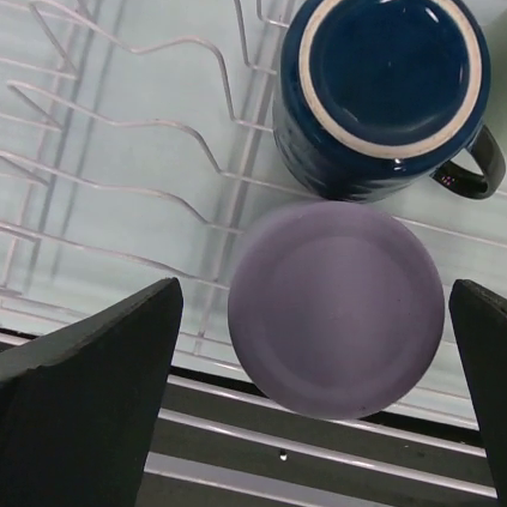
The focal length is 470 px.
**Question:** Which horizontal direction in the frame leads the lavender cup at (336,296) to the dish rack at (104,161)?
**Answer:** left

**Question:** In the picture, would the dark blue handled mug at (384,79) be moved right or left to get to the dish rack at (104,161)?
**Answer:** left

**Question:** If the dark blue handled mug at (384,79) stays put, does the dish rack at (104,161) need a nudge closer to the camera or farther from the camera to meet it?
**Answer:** closer

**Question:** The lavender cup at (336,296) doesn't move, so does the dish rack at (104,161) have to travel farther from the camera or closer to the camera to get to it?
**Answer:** closer

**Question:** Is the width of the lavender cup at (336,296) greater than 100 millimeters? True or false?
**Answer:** false

